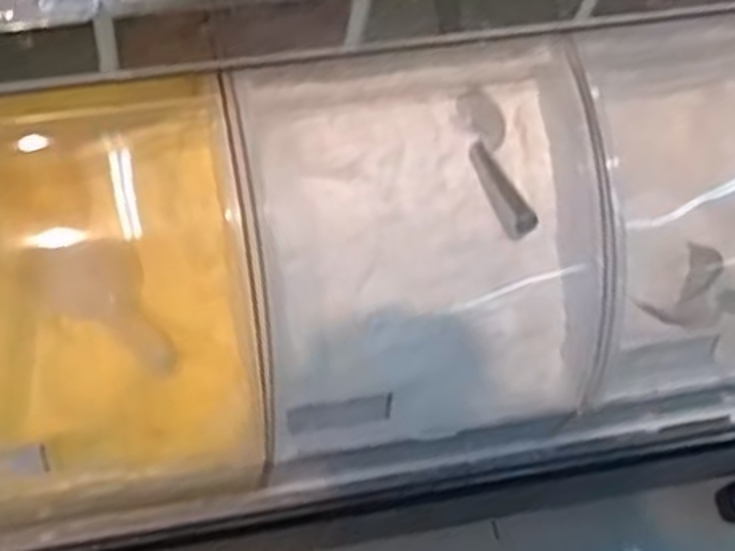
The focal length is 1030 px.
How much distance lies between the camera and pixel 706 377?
98.3 cm

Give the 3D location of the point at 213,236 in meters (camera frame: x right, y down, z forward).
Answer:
(-0.152, -0.039, 1.003)

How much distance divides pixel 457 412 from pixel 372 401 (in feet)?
0.264

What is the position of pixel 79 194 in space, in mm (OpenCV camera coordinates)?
(-307, -86, 1070)

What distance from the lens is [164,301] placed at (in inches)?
39.54

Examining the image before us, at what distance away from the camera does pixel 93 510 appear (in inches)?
38.81

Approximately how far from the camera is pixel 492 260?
0.960 meters

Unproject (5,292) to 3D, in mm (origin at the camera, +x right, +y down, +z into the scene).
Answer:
(-354, 17, 978)

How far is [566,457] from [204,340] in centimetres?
43.8

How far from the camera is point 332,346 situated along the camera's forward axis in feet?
3.132

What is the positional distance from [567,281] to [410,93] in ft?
0.725

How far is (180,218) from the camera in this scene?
99.9 centimetres

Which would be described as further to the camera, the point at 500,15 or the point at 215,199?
the point at 215,199

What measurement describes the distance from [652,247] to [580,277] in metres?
0.260

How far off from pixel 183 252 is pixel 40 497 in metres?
0.265

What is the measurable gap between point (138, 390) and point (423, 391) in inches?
10.82

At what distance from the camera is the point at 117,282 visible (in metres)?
0.993

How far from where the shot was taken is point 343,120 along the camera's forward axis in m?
0.917

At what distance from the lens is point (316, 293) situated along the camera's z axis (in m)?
0.946
